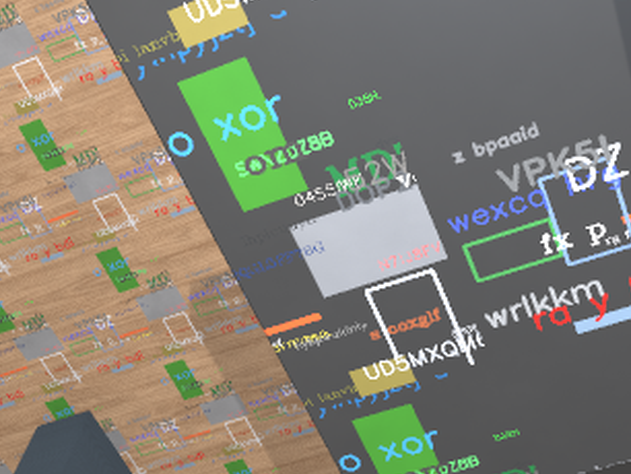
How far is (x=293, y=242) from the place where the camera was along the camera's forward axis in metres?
0.563

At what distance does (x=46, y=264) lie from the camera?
1531 millimetres

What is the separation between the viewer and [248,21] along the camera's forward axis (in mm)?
495

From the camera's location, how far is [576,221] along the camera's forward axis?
540mm

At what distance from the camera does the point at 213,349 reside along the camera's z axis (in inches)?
62.66

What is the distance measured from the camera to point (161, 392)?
164.8cm

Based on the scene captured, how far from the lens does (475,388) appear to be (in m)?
0.608

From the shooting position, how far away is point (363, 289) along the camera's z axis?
57.6 cm

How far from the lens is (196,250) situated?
1494mm
